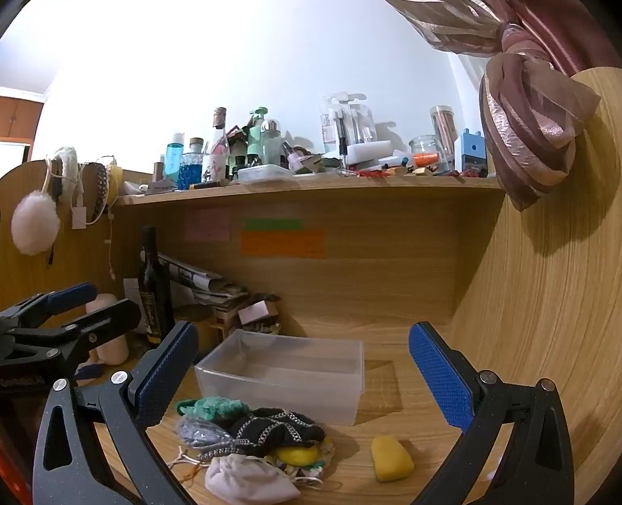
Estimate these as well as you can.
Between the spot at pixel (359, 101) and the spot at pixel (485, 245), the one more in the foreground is the spot at pixel (485, 245).
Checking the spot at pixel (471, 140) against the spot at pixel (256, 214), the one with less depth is the spot at pixel (471, 140).
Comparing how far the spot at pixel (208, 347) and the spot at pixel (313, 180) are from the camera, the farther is the spot at pixel (208, 347).
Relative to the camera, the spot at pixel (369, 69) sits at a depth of 48.9 cm.
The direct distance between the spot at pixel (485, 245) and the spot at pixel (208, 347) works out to 56.7 cm.
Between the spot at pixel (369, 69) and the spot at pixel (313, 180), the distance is 42.1 cm.
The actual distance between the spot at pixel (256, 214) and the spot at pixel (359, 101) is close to 35.9 cm.
